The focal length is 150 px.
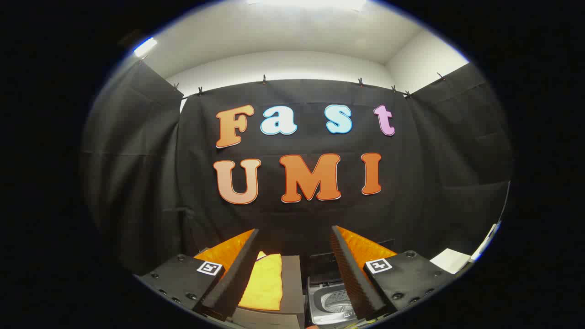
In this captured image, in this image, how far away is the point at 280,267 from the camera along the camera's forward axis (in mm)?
380

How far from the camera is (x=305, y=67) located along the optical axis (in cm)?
102.5

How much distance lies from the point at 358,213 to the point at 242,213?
0.77 m

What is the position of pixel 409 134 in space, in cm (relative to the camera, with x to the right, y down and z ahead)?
(100.0, -33.7, 98.6)

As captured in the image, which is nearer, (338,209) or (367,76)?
(338,209)

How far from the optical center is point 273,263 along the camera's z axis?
40.1cm

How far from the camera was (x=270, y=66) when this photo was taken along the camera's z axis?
3.284 ft

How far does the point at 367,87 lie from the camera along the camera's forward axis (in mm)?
1015

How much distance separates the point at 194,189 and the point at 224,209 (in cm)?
26.7

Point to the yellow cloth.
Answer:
[265,283]

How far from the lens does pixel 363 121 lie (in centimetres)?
96.3

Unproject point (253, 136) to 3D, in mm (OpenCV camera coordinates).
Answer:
(-279, -224, 903)

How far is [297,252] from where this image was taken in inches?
32.89

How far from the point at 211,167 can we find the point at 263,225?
0.56m

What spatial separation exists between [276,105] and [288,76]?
379 millimetres

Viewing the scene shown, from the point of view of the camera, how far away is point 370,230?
0.89 meters
